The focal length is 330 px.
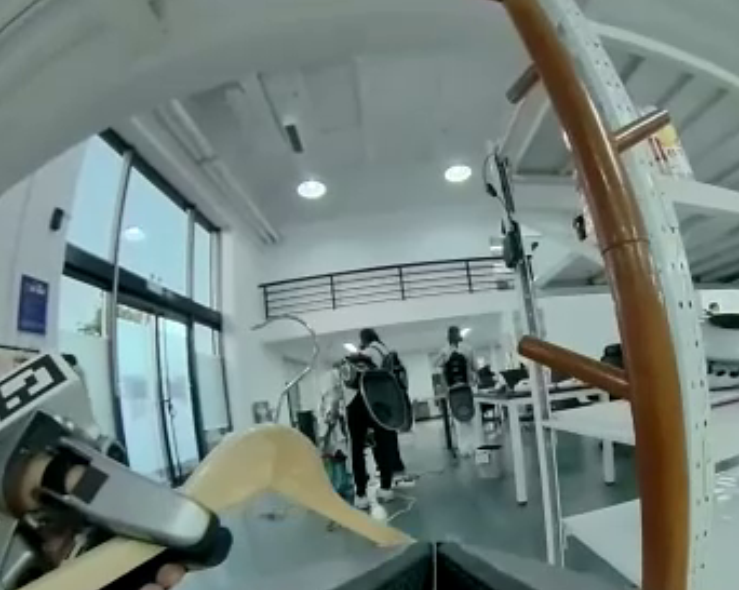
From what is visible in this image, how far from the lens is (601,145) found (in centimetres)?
17.9

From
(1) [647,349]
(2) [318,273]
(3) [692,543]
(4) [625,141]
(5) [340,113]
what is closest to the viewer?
(1) [647,349]

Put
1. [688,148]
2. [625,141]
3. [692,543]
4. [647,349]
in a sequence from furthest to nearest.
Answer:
[688,148]
[692,543]
[625,141]
[647,349]

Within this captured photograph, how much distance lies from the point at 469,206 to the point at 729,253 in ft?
19.829

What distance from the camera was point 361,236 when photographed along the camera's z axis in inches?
261.26

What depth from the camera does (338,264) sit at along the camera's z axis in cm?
658.0

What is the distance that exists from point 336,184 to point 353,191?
39.6cm

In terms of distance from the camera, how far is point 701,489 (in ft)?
0.830

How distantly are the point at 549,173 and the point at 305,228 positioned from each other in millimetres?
6246

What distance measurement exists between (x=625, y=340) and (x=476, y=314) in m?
5.927

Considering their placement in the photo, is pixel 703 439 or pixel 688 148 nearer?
pixel 703 439

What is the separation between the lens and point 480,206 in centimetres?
633.2

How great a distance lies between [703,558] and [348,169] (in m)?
6.206

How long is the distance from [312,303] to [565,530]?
6135 millimetres

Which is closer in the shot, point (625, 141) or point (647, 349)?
point (647, 349)

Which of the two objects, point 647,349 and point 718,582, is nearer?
point 647,349

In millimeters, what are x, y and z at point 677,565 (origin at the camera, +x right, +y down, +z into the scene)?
(176, 149, 92)

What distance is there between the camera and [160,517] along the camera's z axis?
123 mm

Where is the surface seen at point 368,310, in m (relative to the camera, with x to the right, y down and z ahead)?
(-0.026, 0.278, 6.242)

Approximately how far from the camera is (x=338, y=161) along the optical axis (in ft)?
18.324

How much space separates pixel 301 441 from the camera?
206mm

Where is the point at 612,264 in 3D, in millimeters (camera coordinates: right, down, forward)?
(140, -25, 163)

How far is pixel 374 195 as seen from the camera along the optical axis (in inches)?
255.22
